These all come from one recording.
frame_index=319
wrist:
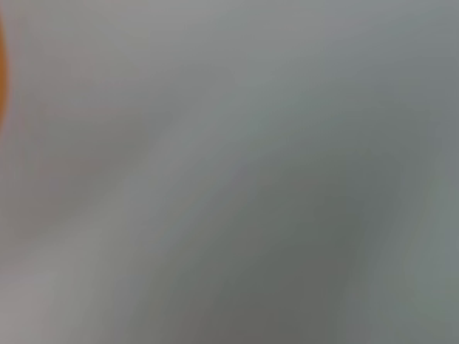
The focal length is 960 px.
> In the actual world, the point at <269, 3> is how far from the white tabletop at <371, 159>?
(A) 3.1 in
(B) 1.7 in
B
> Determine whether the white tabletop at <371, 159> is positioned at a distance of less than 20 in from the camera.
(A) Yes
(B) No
A
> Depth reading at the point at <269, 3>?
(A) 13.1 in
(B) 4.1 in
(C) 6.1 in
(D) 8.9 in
D
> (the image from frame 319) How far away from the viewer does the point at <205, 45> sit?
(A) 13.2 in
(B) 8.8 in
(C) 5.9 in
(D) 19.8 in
B
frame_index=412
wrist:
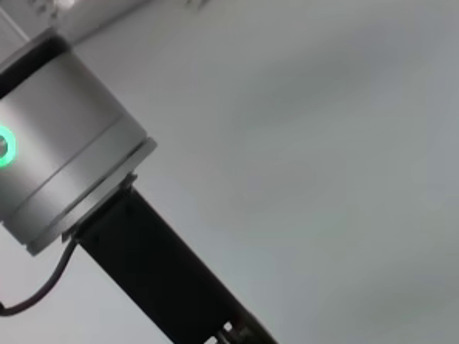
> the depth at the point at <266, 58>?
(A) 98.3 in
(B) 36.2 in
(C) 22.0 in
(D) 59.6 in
C
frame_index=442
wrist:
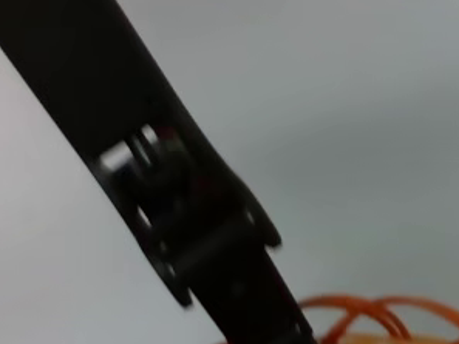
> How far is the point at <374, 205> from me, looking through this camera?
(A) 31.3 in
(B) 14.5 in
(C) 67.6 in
B
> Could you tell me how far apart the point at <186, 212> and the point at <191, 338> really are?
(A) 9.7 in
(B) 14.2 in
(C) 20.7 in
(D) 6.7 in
D
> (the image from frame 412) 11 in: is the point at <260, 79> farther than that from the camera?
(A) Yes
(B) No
A
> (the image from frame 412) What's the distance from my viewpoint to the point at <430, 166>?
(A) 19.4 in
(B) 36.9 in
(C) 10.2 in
A
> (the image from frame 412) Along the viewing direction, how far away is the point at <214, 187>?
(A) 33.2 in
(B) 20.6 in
B
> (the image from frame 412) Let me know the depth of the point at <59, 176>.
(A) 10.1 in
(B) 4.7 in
A
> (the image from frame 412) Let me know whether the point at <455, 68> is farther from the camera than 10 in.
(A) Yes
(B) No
A
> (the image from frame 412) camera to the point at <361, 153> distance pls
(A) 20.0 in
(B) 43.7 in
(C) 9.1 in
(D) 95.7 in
A
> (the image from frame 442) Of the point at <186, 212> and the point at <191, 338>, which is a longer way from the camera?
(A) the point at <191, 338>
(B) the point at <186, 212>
A
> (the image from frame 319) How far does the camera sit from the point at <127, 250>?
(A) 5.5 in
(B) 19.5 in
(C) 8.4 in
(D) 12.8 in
C
